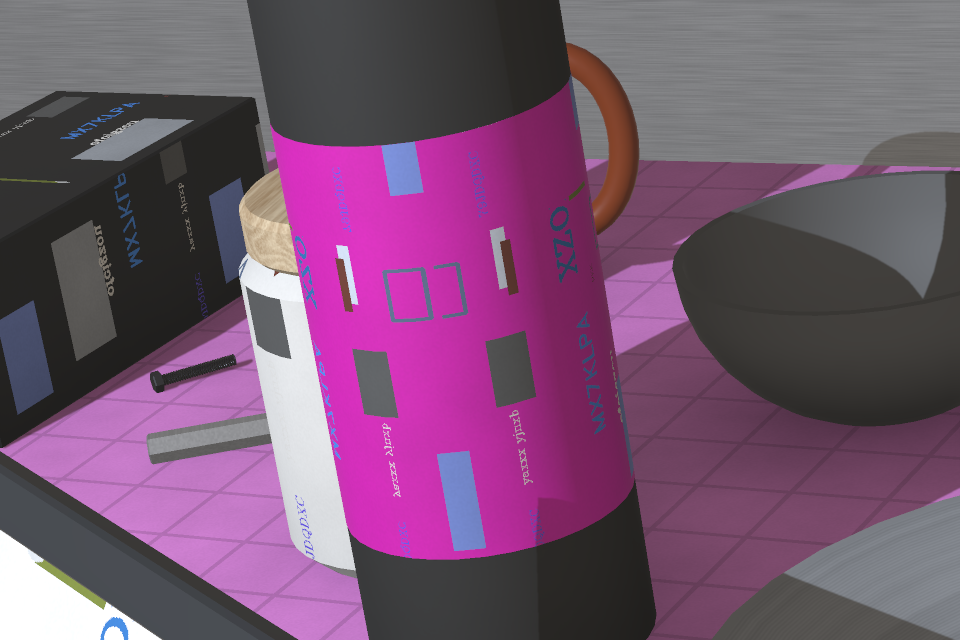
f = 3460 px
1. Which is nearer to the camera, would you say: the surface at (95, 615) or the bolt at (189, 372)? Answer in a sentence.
Between the surface at (95, 615) and the bolt at (189, 372), the one that comes first in depth is the surface at (95, 615).
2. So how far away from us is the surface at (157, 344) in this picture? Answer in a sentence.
Relative to the camera, the surface at (157, 344) sits at a depth of 116.3 centimeters.
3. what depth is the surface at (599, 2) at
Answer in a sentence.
The surface at (599, 2) lies at roughly 142.6 centimeters from the camera.
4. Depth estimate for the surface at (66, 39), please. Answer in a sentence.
In this image, the depth of the surface at (66, 39) is roughly 157.6 centimeters.
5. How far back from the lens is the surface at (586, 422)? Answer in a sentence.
From the viewpoint of this photo, the surface at (586, 422) is 86.6 centimeters away.
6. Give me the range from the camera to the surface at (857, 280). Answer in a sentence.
Measured from the camera, the surface at (857, 280) is 106.3 centimeters away.
